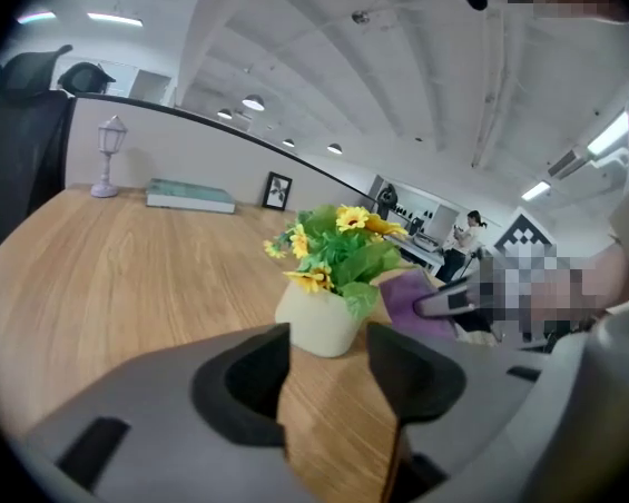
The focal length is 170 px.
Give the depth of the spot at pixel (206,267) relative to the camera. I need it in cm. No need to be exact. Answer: It's roughly 23 cm from the lens.
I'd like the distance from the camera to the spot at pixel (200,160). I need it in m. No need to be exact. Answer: It's about 0.46 m away.
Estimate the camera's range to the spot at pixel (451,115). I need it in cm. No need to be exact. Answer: Estimated at 222 cm.
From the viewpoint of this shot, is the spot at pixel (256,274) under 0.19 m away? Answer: no
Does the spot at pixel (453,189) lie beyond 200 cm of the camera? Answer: yes
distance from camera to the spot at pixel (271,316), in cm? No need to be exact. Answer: Around 20 cm.
